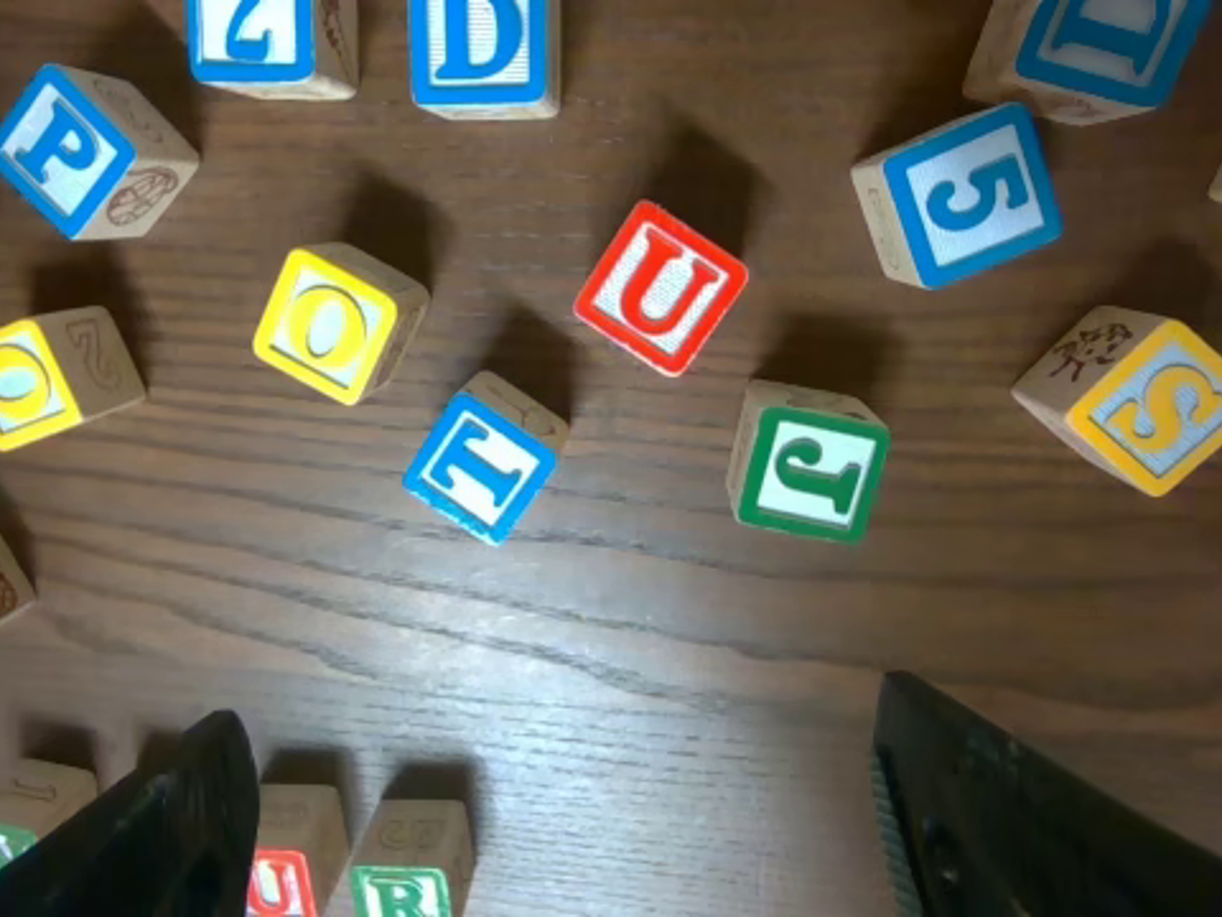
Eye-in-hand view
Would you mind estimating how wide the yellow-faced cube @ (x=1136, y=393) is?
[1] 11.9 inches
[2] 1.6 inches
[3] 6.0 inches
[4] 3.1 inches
[2] 1.6 inches
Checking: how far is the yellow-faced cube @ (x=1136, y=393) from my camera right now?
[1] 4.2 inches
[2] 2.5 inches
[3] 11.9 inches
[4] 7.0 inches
[4] 7.0 inches
